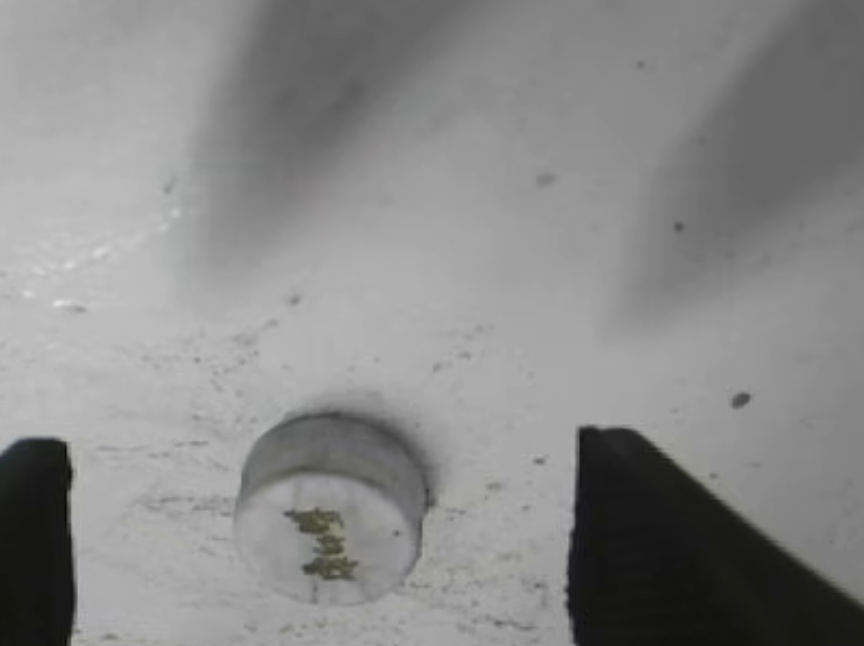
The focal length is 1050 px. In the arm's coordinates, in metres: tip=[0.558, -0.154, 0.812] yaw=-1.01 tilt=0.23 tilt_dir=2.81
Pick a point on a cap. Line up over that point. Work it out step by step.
Cap: pixel (330, 502)
Going straight down, the gripper lands at: (366, 334)
Offset right in the image ≈ -0.003 m
Offset up in the image ≈ -0.024 m
Image right, in the arm's axes = (cos(yaw), sin(yaw)) = (cos(-1.01), sin(-1.01)) = (0.532, -0.847)
Image up, in the arm's axes = (-sin(yaw), cos(yaw)) = (0.847, 0.532)
Move = offset right * image right + offset up * image up = -0.003 * (0.532, -0.847) + (-0.024) * (0.847, 0.532) = (-0.022, -0.010) m
Goal = tip + move = (0.558, -0.154) + (-0.022, -0.010) = (0.536, -0.164) m
Distance to move = sqrt((-0.022)^2 + (-0.010)^2) = 0.024 m
Already lined up (within 0.02 m)? 0.024 >= 0.02, so no
